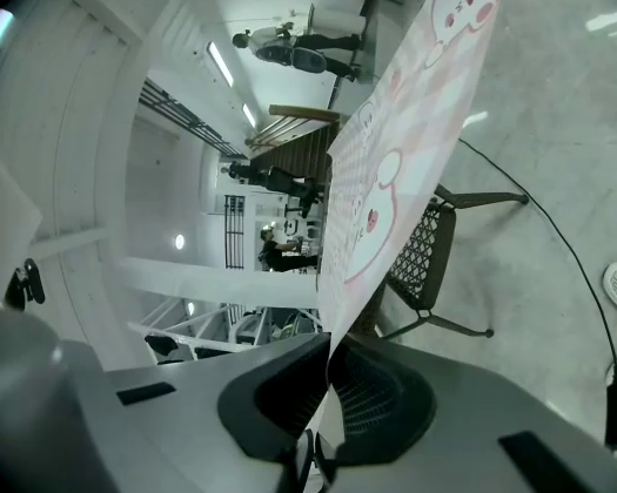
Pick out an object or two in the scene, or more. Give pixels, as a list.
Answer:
- wicker table [426,258]
- cloth [396,170]

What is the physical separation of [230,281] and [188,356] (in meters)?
0.759

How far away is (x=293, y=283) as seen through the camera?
4.735 ft

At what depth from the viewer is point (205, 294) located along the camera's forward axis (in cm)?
153.1

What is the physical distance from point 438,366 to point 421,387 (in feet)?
0.048

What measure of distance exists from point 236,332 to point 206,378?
4.983 ft

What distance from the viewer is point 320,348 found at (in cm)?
8.3

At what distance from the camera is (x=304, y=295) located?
139.3 centimetres

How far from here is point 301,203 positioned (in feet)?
9.675

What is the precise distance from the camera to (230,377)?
58mm

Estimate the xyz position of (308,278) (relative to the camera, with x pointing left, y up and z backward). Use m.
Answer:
(0.002, -0.260, -1.415)

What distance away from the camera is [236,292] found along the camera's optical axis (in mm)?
1529

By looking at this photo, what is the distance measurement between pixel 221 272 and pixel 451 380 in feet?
5.726

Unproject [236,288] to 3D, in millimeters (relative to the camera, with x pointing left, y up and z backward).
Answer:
(644, -369, -1534)

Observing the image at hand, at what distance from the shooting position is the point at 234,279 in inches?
60.78
